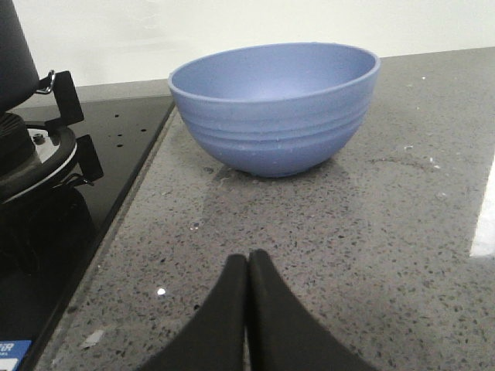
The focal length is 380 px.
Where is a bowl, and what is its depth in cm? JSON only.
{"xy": [274, 107], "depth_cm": 21.4}
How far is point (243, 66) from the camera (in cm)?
33.7
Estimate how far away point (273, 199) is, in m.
0.26
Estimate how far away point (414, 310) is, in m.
0.17
